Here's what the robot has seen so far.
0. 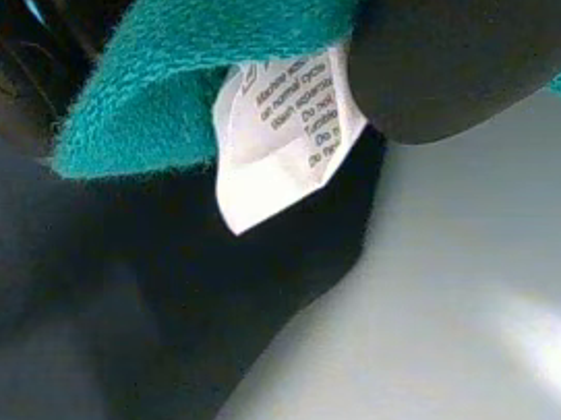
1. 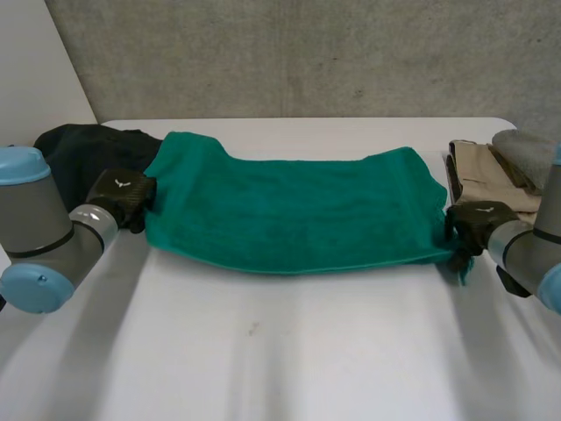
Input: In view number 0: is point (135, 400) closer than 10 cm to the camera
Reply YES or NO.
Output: NO.
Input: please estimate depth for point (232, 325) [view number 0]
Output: 18.5 cm.
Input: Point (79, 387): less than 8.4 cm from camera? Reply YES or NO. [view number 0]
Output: NO.
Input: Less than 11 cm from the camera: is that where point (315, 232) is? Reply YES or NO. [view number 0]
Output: NO.
